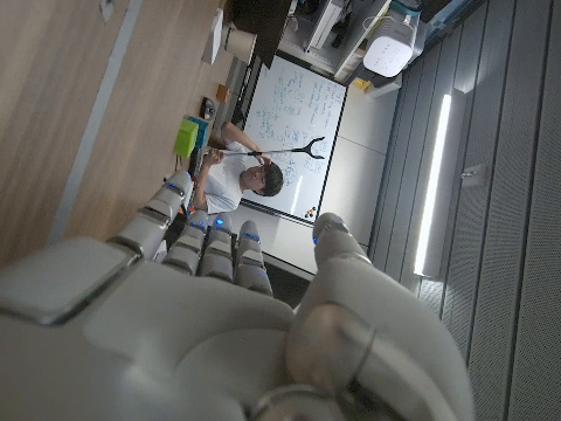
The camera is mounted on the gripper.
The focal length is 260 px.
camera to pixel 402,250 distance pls 2.080m.
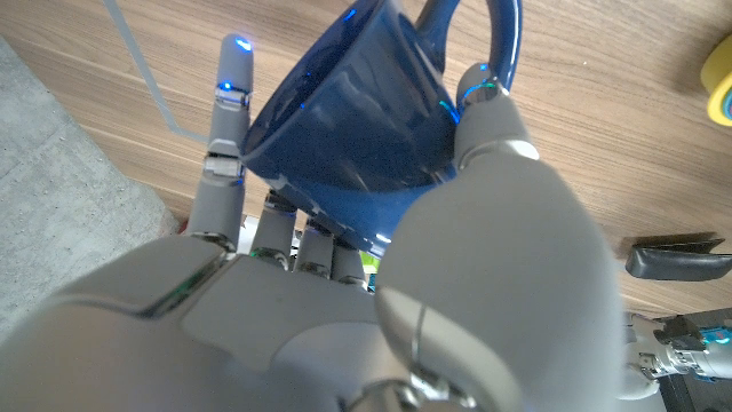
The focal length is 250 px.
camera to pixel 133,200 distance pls 0.725m.
